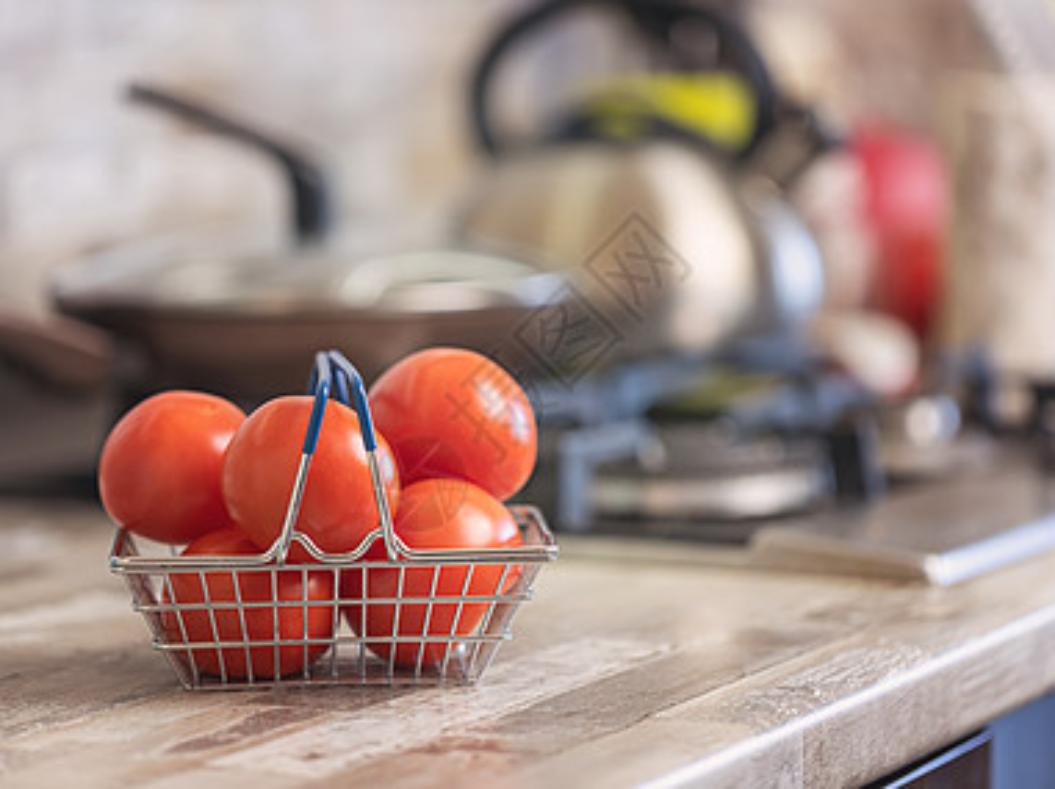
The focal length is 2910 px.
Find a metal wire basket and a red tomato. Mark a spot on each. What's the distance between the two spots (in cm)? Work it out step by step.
Metal wire basket: at (333, 591), depth ≈ 103.1 cm
Red tomato: at (433, 530), depth ≈ 102.4 cm
Offset across the image ≈ 4.2 cm
Depth offset = 103.1 - 102.4 = 0.7 cm
Total distance = √(offset across the image² + depth offset²) = √(4.2² + 0.7²) = 4.3 cm
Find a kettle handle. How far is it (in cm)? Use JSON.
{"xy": [641, 12], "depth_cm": 169.7}
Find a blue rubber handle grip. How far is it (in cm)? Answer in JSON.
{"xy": [319, 400], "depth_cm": 99.9}
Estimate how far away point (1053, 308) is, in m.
1.788
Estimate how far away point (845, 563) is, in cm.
125.8
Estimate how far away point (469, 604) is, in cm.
103.4
